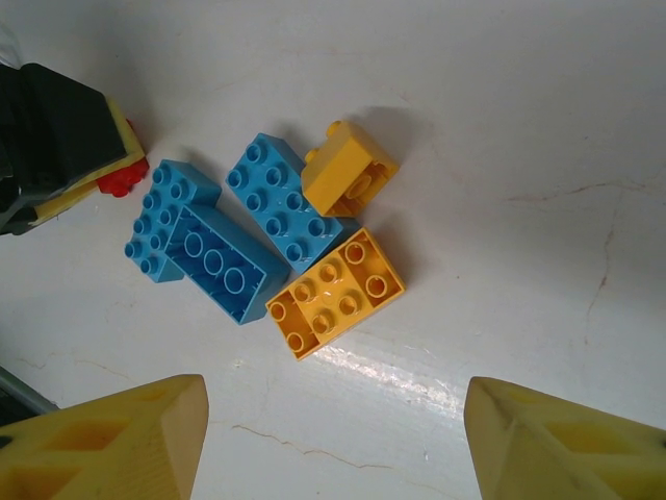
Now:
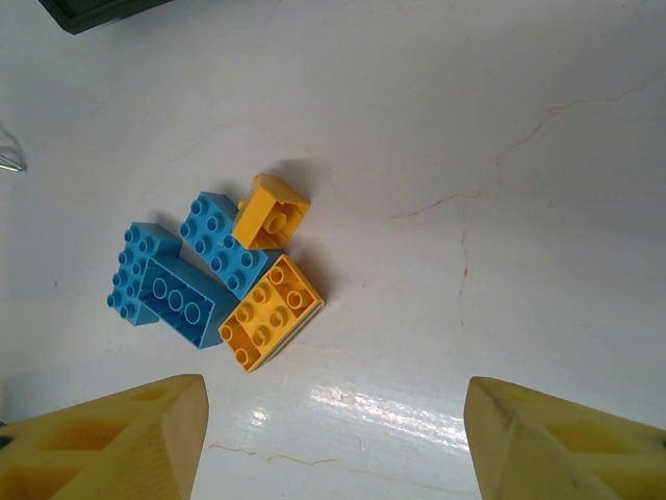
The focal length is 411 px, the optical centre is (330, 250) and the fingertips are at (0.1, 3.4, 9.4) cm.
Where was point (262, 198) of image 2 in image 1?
[352, 155]
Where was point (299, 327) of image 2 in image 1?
[370, 316]
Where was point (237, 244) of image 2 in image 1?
[306, 207]
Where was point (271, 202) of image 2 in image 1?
[364, 162]
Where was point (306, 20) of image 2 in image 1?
out of view
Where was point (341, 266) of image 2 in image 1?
[432, 249]
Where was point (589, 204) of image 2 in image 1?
out of view
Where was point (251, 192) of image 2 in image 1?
[329, 143]
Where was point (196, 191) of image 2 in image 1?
[248, 130]
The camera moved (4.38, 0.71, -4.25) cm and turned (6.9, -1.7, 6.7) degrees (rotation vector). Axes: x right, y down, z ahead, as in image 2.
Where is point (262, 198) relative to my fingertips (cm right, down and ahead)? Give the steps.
Same point in image 1: (352, 155)
Lens distortion: small
Corrected for the turn = (352, 155) rotated by (-6.9, 1.7, -6.7) degrees = (355, 203)
Disparity in x = 355 - 262 = 93 px
Pixels from centre = 355 - 330 = 25 px
Depth = (focal length · move right - pixels from centre · move ahead) / disparity = (411 · 4.38 - 25 · (-4.25)) / 93 = (1800.18 - (-106.25)) / 93 = 1906.43 / 93 = 20.5 cm
Right of the camera = (x - centre x) · depth / focal length = (262 - 330) · 20.5 / 411 = -3.4 cm
Down from the camera = (y - centre y) · depth / focal length = (198 - 250) · 20.5 / 411 = -2.6 cm
Offset = (right, down, depth) - fingertips = (-3.4, -2.6, 20.5) - (0.1, 3.4, 9.4) = (-3.5, -6.0, 11.1) cm
Between the fingers? no
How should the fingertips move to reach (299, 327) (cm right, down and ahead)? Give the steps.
Same point in image 1: (370, 316)
Lens distortion: small
Corrected for the turn = (370, 316) rotated by (-6.9, 1.7, -6.7) degrees = (394, 362)
Disparity in x = 394 - 299 = 95 px
Pixels from centre = 394 - 330 = 64 px
Depth = (focal length · move right - pixels from centre · move ahead) / disparity = (411 · 4.38 - 64 · (-4.25)) / 95 = (1800.18 - (-272)) / 95 = 2072.18 / 95 = 21.8 cm
Right of the camera = (x - centre x) · depth / focal length = (299 - 330) · 21.8 / 411 = -1.6 cm
Down from the camera = (y - centre y) · depth / focal length = (327 - 250) · 21.8 / 411 = 4.1 cm
Offset = (right, down, depth) - fingertips = (-1.6, 4.1, 21.8) - (0.1, 3.4, 9.4) = (-1.7, 0.7, 12.4) cm
Between the fingers? no
